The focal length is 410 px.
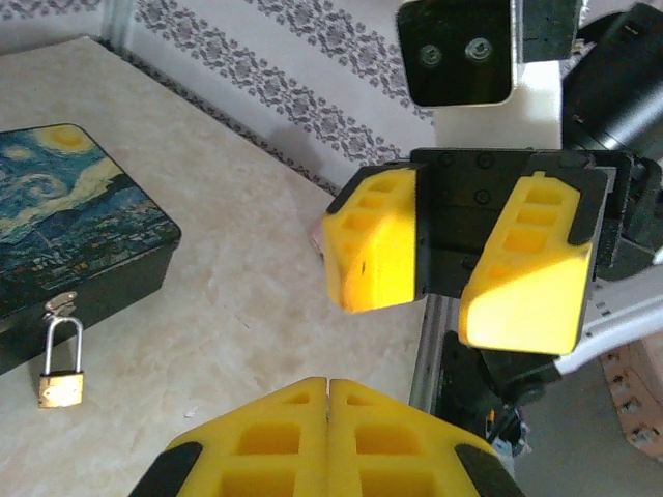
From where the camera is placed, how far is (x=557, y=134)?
6.23 inches

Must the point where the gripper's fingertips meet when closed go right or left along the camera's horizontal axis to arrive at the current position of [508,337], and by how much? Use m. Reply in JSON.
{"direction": "right", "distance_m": 0.049}

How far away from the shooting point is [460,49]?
0.146 m

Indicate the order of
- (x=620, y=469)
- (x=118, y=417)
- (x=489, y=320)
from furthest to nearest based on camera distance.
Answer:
(x=620, y=469) > (x=118, y=417) > (x=489, y=320)

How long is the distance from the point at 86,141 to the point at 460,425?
1.710ft

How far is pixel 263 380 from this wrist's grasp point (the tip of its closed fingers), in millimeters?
351

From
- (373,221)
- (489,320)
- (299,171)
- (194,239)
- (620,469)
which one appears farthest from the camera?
(299,171)

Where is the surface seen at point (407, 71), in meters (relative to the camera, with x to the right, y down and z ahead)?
(0.033, -0.071, 0.160)

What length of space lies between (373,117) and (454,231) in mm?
550

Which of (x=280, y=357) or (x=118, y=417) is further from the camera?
(x=280, y=357)

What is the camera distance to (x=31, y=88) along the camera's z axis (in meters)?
0.543

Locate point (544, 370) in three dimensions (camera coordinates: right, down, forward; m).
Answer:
(0.226, 0.122, 0.416)

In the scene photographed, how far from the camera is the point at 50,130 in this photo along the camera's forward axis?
1.296ft

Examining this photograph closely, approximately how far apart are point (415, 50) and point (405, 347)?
0.453 meters

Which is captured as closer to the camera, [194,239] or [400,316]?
[194,239]

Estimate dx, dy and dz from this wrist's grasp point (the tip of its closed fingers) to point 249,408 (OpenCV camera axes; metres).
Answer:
(-0.015, -0.005, -0.018)

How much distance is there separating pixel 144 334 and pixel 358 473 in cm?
38.9

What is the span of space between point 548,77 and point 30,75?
0.665 m

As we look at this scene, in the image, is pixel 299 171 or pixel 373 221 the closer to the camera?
pixel 373 221

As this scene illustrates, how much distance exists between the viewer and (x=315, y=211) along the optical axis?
25.84 inches

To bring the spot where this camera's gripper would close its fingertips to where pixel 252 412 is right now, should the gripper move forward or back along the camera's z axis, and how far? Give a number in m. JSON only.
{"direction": "back", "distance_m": 0.020}

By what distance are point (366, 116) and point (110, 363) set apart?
1.745 feet

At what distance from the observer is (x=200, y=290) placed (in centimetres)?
46.1

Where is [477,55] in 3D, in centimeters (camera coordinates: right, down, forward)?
(5.5, -7.1, 14.5)

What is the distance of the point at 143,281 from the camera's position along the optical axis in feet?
1.289

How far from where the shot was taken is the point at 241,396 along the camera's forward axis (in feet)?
1.323

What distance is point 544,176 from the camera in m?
0.136
